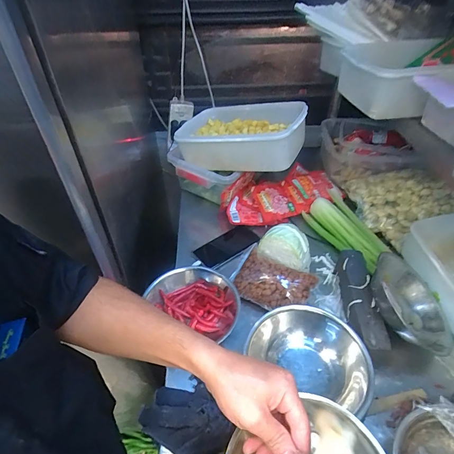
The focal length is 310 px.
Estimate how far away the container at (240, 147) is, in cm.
84.3
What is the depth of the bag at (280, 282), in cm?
63.3
